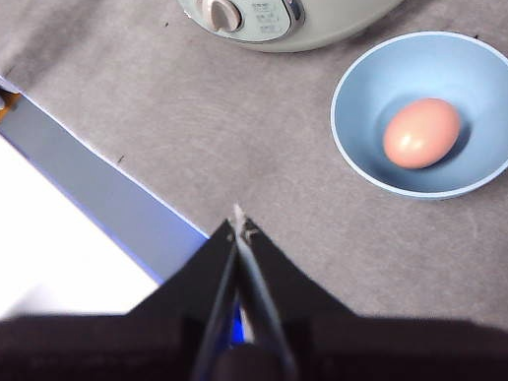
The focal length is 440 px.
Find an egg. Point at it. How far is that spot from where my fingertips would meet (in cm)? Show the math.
Where the fingertips would meet: at (238, 228), depth ~ 13.4 cm
Egg: at (420, 133), depth ~ 30.5 cm
Ahead = object depth - fingertip depth = 30.5 - 13.4 = 17.1 cm
Right of the fingertips ~ 12.4 cm
Down from the fingertips ~ -3.3 cm
Total distance = sqrt(ahead**2 + right**2 + down**2) = sqrt(17.1**2 + 12.4**2 + (-3.3)**2) = 21.4 cm
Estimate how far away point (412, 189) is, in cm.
30.9
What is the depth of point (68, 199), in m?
0.45
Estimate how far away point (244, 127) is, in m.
0.40
